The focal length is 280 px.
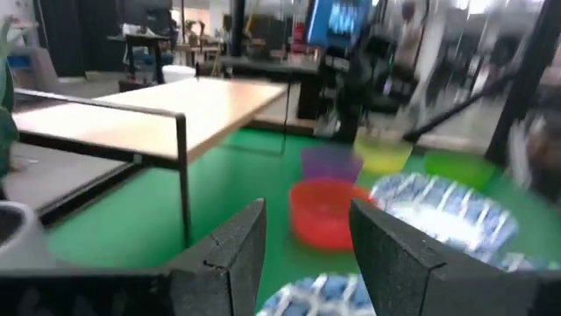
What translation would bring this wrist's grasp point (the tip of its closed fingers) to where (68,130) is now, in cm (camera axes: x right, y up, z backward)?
(-19.9, 4.6, -13.8)

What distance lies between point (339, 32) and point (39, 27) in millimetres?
5202

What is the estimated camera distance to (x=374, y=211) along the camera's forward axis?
0.09 m

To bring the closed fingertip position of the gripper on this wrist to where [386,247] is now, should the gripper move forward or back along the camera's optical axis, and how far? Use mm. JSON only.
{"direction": "back", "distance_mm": 33}

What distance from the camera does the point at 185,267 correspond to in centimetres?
5.8

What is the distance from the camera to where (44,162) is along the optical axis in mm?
2373

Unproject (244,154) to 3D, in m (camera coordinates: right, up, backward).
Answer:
(-0.085, 0.015, -0.621)

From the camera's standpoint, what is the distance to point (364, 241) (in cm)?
9.1

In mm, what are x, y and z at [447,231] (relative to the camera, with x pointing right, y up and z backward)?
(240, -103, -411)

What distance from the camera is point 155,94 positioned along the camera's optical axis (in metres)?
0.41

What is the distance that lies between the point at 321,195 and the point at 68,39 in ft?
18.68

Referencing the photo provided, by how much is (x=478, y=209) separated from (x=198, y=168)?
1.546 feet

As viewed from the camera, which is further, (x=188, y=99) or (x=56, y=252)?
(x=188, y=99)

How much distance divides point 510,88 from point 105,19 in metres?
5.61

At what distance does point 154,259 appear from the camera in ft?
1.08

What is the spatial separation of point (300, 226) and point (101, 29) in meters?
5.66

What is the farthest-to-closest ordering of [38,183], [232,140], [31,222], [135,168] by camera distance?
1. [38,183]
2. [232,140]
3. [135,168]
4. [31,222]

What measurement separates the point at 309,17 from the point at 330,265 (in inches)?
33.82

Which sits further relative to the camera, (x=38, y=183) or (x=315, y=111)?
(x=38, y=183)

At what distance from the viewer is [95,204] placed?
0.41 meters

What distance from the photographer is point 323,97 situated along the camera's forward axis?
113.3 cm

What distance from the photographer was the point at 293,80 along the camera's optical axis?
1.15 m

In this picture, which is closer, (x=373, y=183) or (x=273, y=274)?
(x=273, y=274)

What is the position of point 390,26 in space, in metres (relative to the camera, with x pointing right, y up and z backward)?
(0.203, 0.253, -0.532)

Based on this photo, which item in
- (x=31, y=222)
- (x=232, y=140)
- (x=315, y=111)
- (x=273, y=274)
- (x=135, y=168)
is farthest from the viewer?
(x=315, y=111)

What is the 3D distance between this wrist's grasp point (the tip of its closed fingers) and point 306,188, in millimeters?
320

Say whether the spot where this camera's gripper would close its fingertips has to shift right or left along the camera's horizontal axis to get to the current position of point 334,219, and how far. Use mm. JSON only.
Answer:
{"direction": "right", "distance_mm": 66}
